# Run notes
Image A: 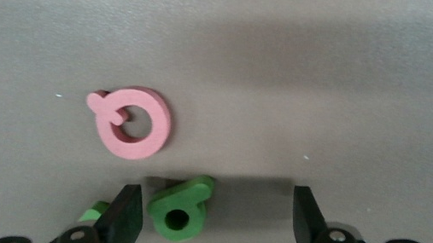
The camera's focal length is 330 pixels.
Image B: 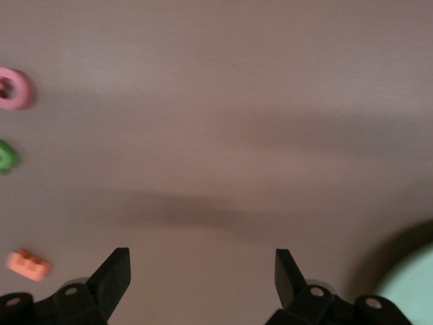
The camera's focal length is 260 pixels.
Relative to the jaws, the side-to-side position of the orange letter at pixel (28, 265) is 174 mm left.
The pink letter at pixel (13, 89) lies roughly 211 mm from the fingertips.
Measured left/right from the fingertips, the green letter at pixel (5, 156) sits 175 mm left.
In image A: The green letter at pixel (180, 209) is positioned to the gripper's left.
